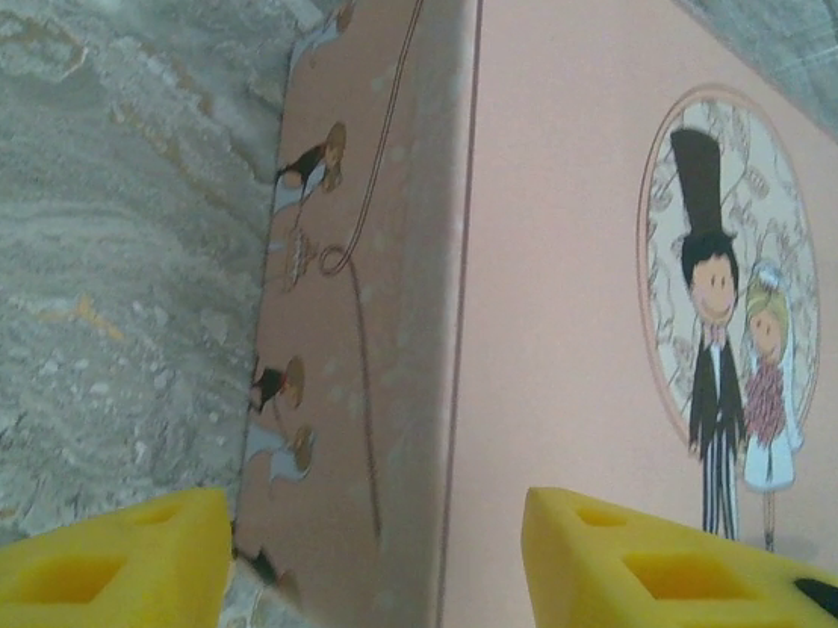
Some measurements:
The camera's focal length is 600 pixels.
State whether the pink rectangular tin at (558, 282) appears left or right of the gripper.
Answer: To center on the pink rectangular tin at (558, 282), the arm must translate right.
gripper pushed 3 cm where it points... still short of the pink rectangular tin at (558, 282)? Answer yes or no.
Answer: yes
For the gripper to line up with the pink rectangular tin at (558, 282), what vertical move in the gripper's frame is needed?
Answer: The up/down move of the end effector in its own frame that lines it up with the pink rectangular tin at (558, 282) is 2.0 cm up.
